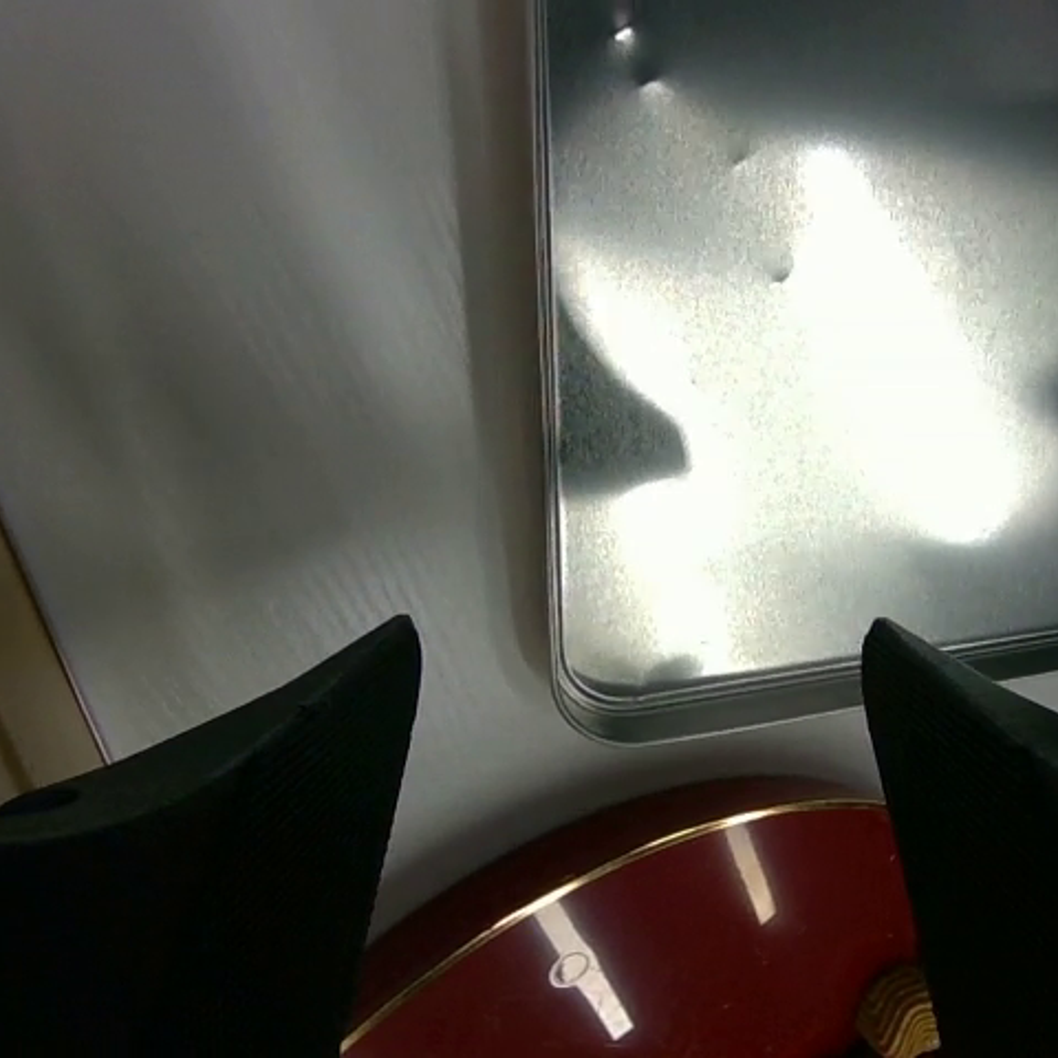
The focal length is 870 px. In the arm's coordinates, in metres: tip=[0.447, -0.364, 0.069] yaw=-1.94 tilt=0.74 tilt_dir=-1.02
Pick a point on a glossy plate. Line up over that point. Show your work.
Glossy plate: at (900, 263)
Going straight down, the gripper lands at: (530, 555)
Offset right in the image ≈ 0.093 m
Offset up in the image ≈ 0.063 m
Image right, in the arm's axes = (cos(yaw), sin(yaw)) = (cos(-1.94), sin(-1.94)) = (-0.361, -0.933)
Image up, in the arm's axes = (-sin(yaw), cos(yaw)) = (0.933, -0.361)
Move = offset right × image right + offset up × image up = 0.093 × (-0.361, -0.933) + 0.063 × (0.933, -0.361) = (0.025, -0.110) m
Target = tip + move = (0.447, -0.364) + (0.025, -0.110) = (0.472, -0.474) m
Length of the move = √(0.025² + (-0.110)²) = 0.113 m
Lined up before moving (within 0.02 m)? 0.113 ≥ 0.02, so no
